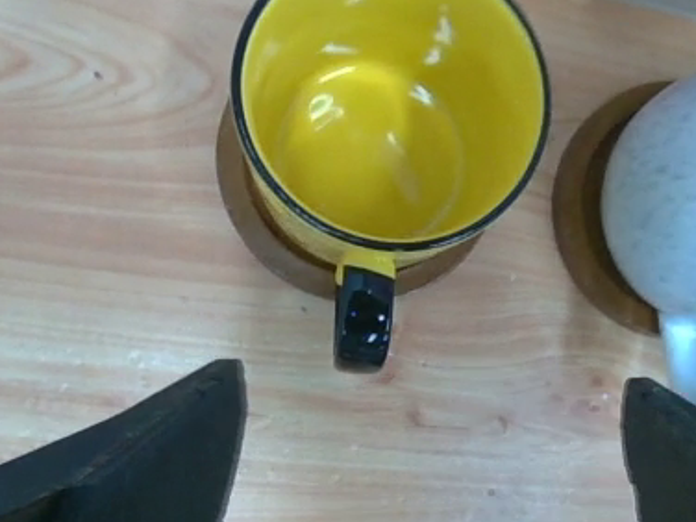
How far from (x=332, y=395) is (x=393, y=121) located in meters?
0.109

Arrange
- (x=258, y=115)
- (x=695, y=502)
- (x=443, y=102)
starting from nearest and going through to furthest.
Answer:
(x=695, y=502) < (x=258, y=115) < (x=443, y=102)

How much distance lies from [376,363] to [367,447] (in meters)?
0.084

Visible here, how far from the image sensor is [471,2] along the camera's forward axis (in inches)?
8.41

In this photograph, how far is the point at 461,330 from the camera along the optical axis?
0.946ft

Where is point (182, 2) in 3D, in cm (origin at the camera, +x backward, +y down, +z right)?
(-29.5, -10.0, -6.4)

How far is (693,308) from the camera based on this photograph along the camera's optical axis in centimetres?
23.4

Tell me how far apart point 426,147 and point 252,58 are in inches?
3.91

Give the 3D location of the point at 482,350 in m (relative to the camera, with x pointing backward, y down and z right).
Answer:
(-0.288, 0.036, 0.055)

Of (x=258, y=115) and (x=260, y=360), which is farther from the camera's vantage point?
(x=260, y=360)

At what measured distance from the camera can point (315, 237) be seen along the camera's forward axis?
0.207 metres

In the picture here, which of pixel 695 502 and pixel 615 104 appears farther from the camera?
pixel 615 104

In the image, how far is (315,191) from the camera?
283mm

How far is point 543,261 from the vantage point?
0.965 ft

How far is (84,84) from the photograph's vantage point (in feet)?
0.946

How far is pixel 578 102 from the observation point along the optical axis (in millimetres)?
302

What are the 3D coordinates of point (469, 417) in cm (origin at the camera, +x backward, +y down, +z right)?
(-28.5, 6.3, 4.9)

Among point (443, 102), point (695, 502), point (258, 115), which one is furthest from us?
point (443, 102)

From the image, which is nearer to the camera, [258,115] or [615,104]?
[258,115]

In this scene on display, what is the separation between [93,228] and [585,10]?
0.725ft

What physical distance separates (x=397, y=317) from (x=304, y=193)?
0.060 meters

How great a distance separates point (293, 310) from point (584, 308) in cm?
11.9

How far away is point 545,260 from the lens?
294mm
